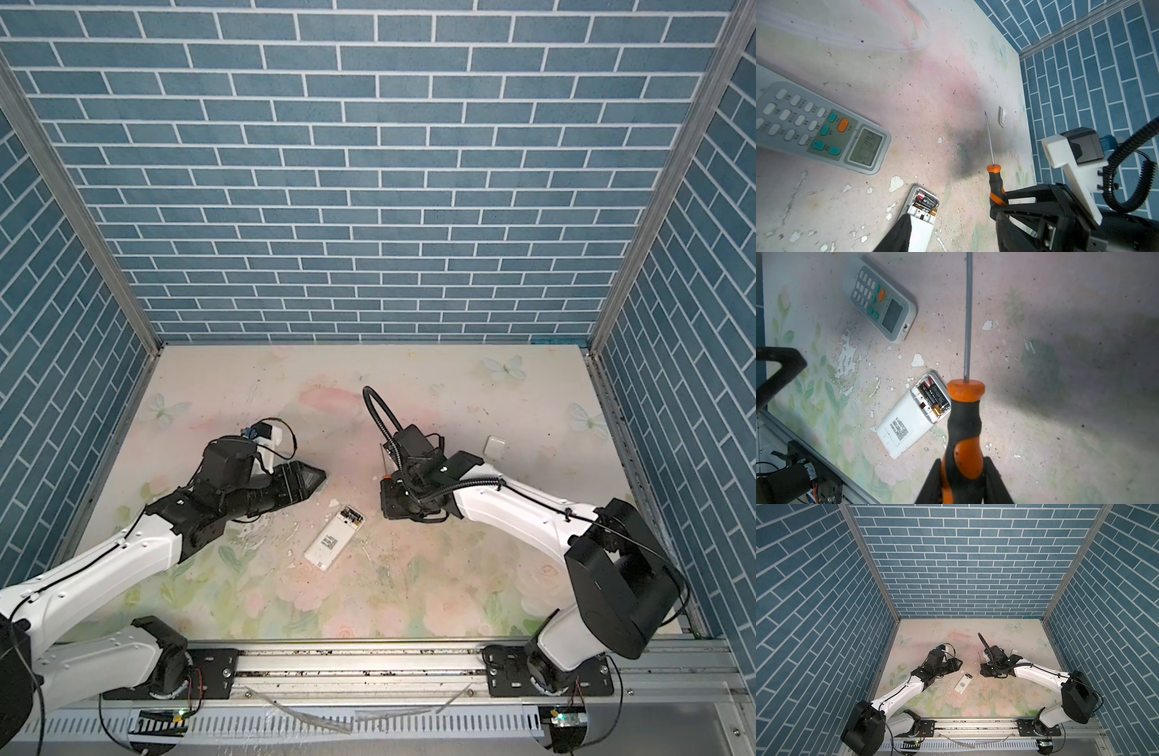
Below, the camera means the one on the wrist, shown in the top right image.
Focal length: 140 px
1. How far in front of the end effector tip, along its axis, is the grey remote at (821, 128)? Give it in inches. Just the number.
2.5
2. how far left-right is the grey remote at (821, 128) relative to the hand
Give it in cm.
12.3 to the left
